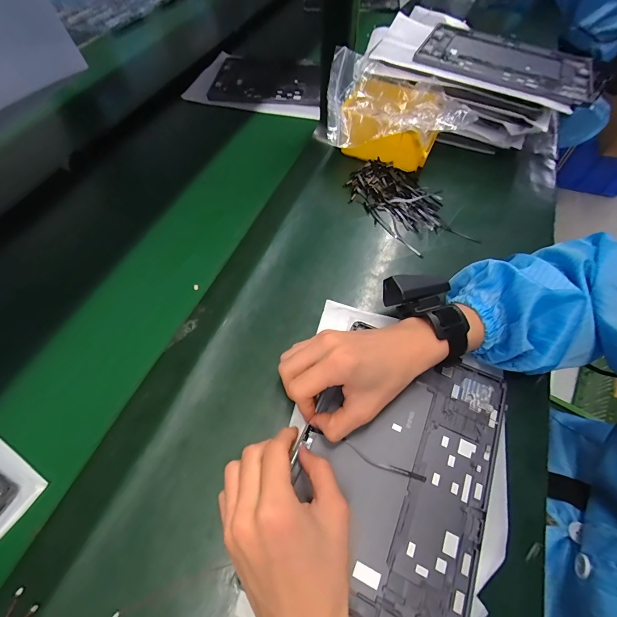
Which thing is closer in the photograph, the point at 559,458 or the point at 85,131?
the point at 559,458

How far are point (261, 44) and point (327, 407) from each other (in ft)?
3.713

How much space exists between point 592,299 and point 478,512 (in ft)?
0.738

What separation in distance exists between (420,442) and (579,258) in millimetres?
238

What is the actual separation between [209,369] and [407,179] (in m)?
0.390

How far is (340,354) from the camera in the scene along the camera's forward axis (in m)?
0.258

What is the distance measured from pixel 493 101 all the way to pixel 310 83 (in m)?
0.347

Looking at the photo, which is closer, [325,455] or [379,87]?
[325,455]

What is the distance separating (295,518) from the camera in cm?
20.7

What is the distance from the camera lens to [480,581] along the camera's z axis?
0.249 meters

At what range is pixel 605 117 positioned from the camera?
1.101m

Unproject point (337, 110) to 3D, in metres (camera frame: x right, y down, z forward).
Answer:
(0.040, -0.273, 0.435)

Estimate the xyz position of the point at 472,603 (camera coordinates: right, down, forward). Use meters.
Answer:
(0.126, 0.227, 0.242)

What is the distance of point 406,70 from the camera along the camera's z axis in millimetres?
464

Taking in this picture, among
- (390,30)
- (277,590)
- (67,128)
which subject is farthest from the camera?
(67,128)

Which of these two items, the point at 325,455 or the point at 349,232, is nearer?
the point at 325,455

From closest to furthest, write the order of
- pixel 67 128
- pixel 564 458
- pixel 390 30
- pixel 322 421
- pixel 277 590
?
pixel 277 590 → pixel 322 421 → pixel 564 458 → pixel 390 30 → pixel 67 128

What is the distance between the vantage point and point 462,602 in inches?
9.47

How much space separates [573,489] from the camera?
0.352 meters

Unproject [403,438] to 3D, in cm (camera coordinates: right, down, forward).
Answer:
(9.1, 12.4, 30.0)

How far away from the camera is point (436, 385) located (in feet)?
1.066

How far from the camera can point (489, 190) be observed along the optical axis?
1.660ft

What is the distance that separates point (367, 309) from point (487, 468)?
0.191 m
